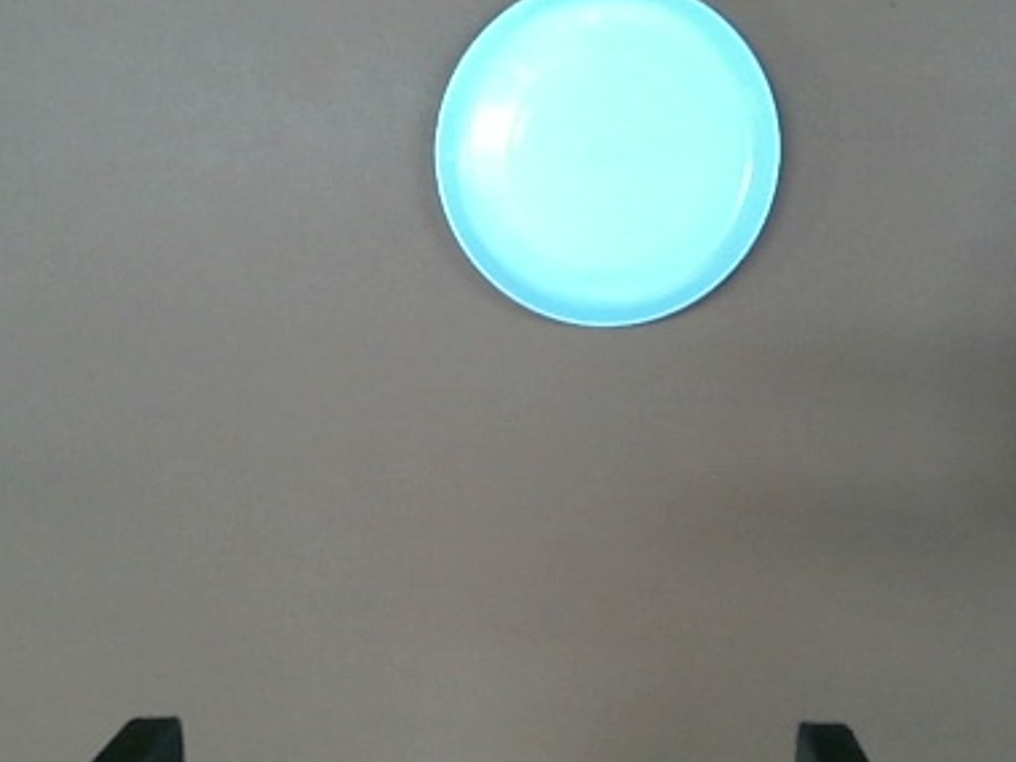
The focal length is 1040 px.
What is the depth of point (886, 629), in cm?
61.0
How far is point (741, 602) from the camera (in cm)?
61.4
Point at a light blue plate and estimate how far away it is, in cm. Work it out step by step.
Location: (608, 121)
Opposite edges: (437, 151), (779, 151)
Apparent span = 779 - 437 = 342 px
True span ≈ 18.5 cm
Distance from the camera = focal length * true span / apparent span = 1040 * 18.5 / 342 = 56.3 cm
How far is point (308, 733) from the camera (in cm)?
64.7
